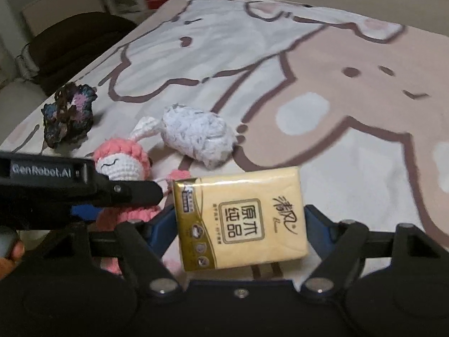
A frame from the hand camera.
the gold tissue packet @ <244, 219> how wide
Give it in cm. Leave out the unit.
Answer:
6.1
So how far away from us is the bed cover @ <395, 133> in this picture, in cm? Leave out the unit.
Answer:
23.1
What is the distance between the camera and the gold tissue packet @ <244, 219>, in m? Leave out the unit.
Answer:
0.121
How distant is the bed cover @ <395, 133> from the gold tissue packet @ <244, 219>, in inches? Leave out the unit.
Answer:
7.5
